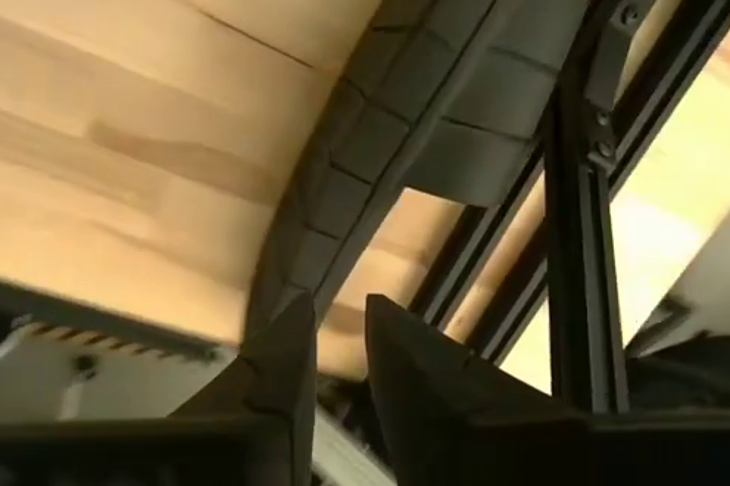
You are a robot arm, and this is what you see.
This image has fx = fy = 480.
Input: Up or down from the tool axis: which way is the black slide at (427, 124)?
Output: Up
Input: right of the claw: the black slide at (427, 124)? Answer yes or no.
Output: Yes
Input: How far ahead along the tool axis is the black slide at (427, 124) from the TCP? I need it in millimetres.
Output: 135 millimetres
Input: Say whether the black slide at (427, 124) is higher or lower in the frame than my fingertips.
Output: Higher
